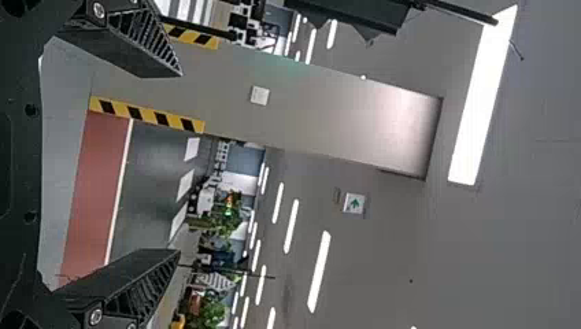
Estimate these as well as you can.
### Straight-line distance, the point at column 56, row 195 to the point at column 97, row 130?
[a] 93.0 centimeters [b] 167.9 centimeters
[a]

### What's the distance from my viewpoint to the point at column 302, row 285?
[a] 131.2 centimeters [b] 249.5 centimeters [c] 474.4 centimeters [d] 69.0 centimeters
[c]

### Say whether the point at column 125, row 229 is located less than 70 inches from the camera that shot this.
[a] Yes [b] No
[b]

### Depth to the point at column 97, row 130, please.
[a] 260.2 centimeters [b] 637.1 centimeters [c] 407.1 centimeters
[a]

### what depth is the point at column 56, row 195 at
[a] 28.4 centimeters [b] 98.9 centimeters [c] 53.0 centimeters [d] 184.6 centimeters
[d]

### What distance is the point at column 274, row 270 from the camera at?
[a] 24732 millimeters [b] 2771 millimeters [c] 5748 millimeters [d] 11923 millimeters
[c]

